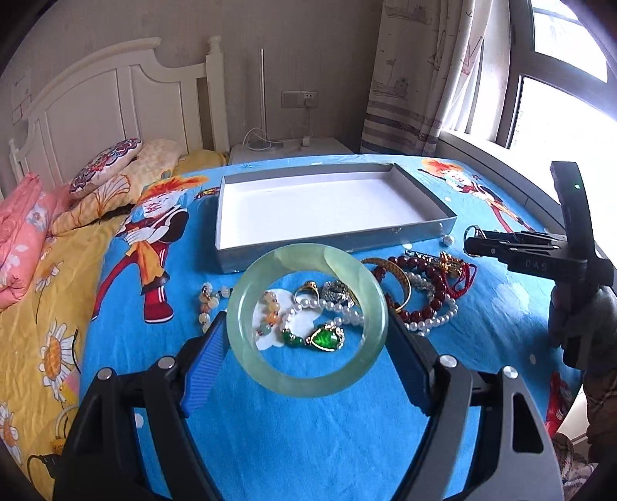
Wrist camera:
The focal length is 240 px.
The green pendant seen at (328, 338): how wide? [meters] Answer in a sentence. From the image, the width of the green pendant seen at (328, 338) is estimated at 0.024 m.
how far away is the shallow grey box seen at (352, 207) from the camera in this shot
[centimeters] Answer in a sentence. The distance from the camera to the shallow grey box seen at (352, 207) is 31.7 cm.
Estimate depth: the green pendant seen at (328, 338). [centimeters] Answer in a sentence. The distance between the lens and the green pendant seen at (328, 338) is 17.3 cm.
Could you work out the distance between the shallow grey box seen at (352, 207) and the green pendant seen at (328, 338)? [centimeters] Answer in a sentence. Measured in 3D, the distance from the shallow grey box seen at (352, 207) to the green pendant seen at (328, 338) is 19.7 cm.
